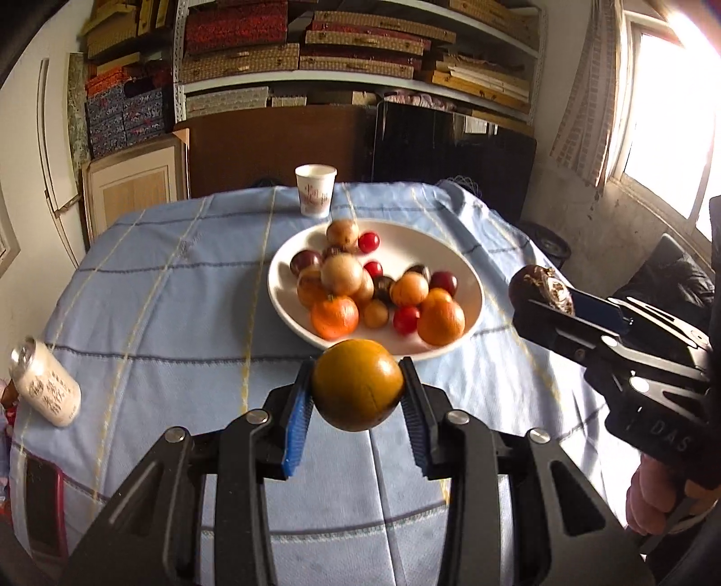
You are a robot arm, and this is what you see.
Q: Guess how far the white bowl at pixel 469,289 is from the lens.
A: 13.0 in, roughly.
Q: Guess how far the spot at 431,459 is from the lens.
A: 2.7 in, roughly.
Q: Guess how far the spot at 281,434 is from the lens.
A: 2.9 in, roughly.
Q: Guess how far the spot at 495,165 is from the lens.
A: 48.6 in, roughly.
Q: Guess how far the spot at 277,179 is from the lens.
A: 46.6 in, roughly.
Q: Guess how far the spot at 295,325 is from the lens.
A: 9.8 in, roughly.
